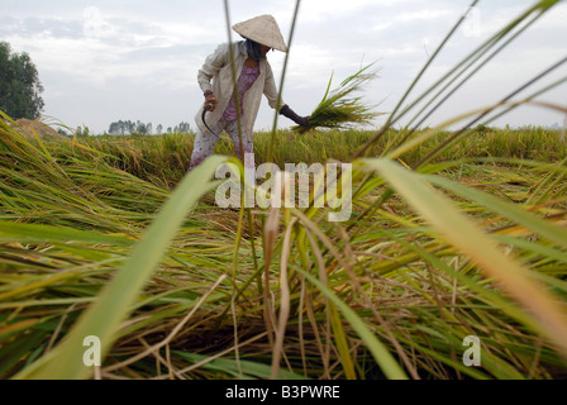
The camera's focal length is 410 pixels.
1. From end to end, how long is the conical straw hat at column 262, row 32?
I'd say 0.36 metres.
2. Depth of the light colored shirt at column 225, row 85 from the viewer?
Roughly 3.24 metres.
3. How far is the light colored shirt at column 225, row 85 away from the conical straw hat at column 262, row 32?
I'd say 0.51 metres.
